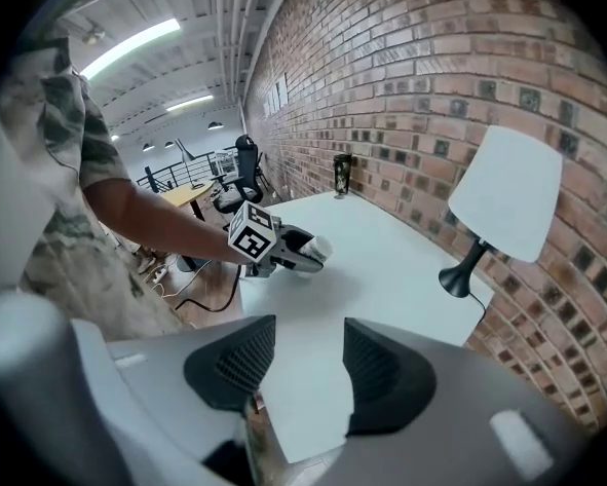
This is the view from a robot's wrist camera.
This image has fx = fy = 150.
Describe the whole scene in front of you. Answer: A white table stands against a brick wall in a large room with pipes and strip lights overhead. A person in a patterned short-sleeved shirt is on the left, and a hand-held gripper with black-and-white square markers reaches over the table to a small pale object. A black office chair and a wooden-topped table are visible further back.
For this photo, is the point at <254, 155> or the point at <388, 289> closer to the camera? Use a full sentence. Answer: Of the point at <388, 289> and the point at <254, 155>, the one nearer the lens is the point at <388, 289>.
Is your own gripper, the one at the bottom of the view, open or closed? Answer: It is open.
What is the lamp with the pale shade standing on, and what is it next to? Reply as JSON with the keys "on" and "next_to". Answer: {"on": "white table", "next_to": "brick wall"}
